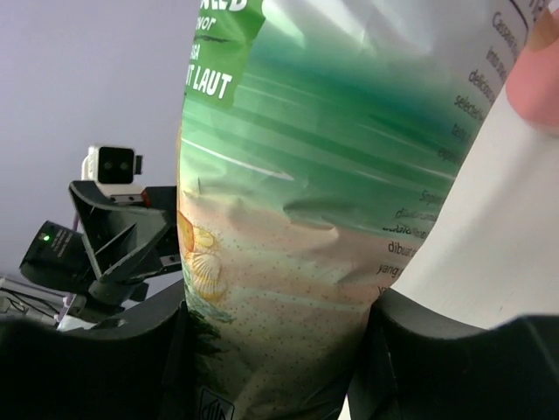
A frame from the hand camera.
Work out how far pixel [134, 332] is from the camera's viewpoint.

roughly 61 mm

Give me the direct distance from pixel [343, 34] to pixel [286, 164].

roughly 26 mm

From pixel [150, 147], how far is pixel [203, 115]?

roughly 682 mm

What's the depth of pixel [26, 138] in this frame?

roughly 619 mm

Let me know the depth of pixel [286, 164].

roughly 69 mm

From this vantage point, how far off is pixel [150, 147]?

roughly 696 mm

